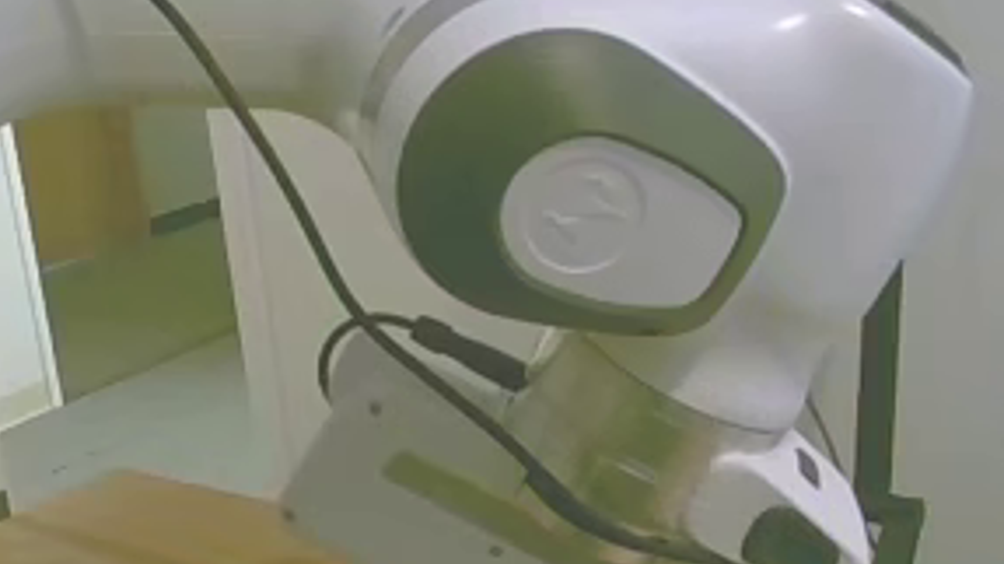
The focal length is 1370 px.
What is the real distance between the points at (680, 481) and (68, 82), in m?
0.234
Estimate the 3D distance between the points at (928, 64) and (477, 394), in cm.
18.1
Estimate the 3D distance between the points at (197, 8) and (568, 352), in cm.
16.5
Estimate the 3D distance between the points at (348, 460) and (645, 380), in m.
0.116
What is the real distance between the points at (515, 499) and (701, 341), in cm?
9.8
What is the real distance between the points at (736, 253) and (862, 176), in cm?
4.6
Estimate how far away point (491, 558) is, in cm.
48.9
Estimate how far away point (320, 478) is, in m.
0.497
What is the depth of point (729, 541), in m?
0.446
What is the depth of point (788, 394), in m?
0.434
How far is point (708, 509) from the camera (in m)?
0.440
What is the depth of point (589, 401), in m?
0.440
